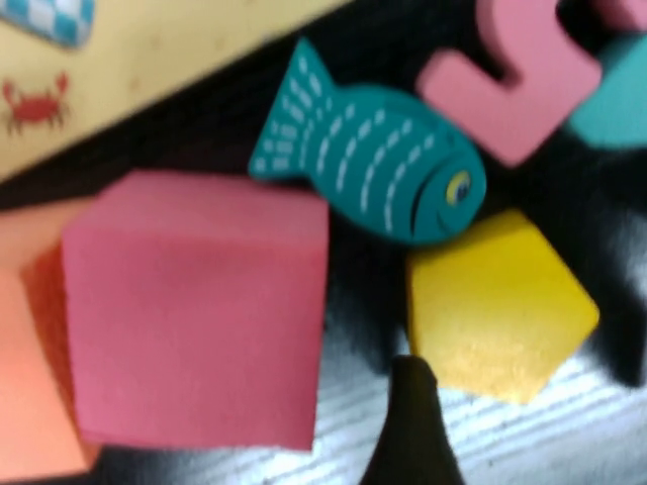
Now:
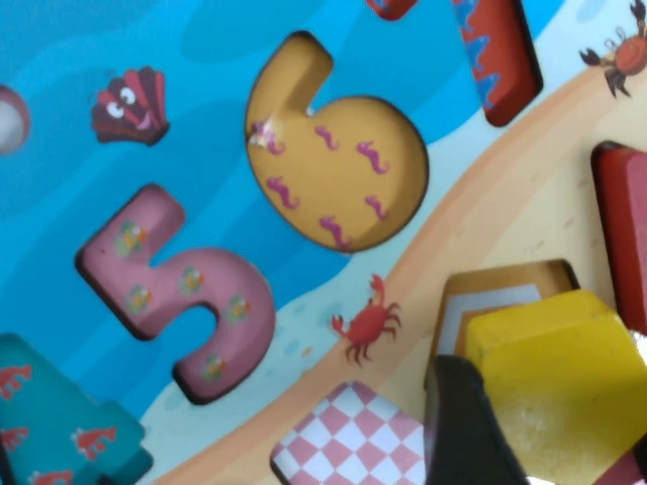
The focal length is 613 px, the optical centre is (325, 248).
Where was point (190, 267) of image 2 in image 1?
out of view
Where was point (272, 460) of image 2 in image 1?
out of view
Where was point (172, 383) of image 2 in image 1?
out of view
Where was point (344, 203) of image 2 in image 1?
out of view
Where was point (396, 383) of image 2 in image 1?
out of view
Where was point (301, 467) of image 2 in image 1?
out of view
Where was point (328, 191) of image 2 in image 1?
out of view
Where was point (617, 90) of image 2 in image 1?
out of view
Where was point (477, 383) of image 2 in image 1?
on the gripper
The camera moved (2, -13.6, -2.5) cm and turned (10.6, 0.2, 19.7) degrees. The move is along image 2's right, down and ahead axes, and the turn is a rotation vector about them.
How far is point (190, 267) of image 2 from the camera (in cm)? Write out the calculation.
Match in image 1: out of view, so can't triangulate
Depth ~ 11.7 cm
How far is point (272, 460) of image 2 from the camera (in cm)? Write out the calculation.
Match in image 1: out of view, so can't triangulate
Depth ~ 12.5 cm
